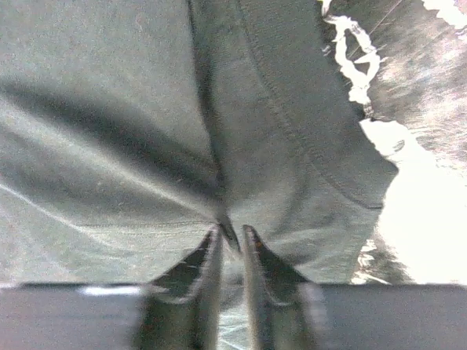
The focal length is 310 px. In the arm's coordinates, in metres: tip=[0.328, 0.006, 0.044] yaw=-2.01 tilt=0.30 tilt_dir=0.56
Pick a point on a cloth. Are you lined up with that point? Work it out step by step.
Cloth: pixel (140, 121)
Going straight down, the gripper lands at: (246, 189)
Offset right in the image ~ -0.059 m
Offset up in the image ~ 0.034 m
Image right, in the arm's axes = (cos(yaw), sin(yaw)) = (cos(-2.01), sin(-2.01)) = (-0.425, -0.905)
Image up, in the arm's axes = (-sin(yaw), cos(yaw)) = (0.905, -0.425)
Move = offset right * image right + offset up * image up = -0.059 * (-0.425, -0.905) + 0.034 * (0.905, -0.425) = (0.056, 0.039) m
Target = tip + move = (0.328, 0.006) + (0.056, 0.039) = (0.384, 0.045) m
Length of the move = sqrt(0.056**2 + 0.039**2) = 0.068 m
Lined up (within 0.02 m)? 0.068 >= 0.02, so no
